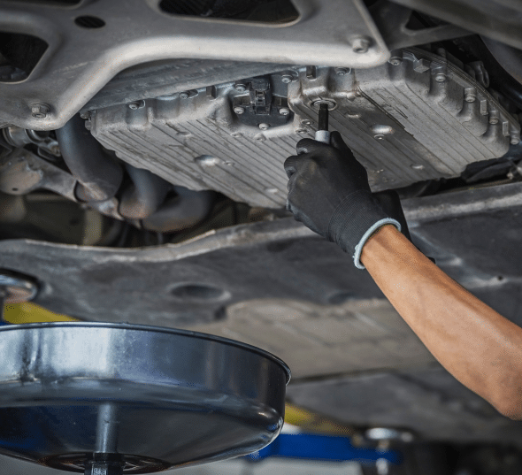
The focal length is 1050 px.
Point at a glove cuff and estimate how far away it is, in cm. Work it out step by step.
Location: (357, 223)
Edge pixels: (342, 248), (371, 192)
Size in pixels = sqrt((371 - 342)**2 + (248 - 192)**2) = 63 px
Actual size ~ 7.8 cm
Distance = focal length * actual size / size in pixels = 1050 * 7.8 / 63 = 130.0 cm
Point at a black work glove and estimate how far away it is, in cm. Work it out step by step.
Location: (338, 195)
Edge pixels: (297, 155), (409, 238)
Size in pixels = sqrt((409 - 297)**2 + (238 - 155)**2) = 139 px
Actual size ~ 17.4 cm
Distance = focal length * actual size / size in pixels = 1050 * 17.4 / 139 = 131.4 cm
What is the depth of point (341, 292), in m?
1.869
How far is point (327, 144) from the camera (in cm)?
131.7
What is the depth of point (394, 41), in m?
1.207
